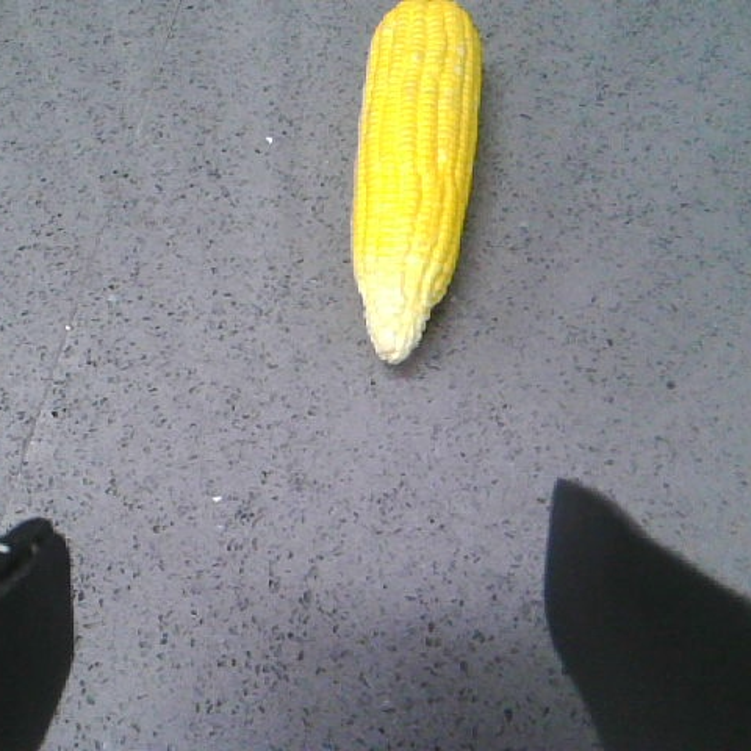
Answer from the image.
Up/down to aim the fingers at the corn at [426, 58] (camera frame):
up
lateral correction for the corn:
right
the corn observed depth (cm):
32.8
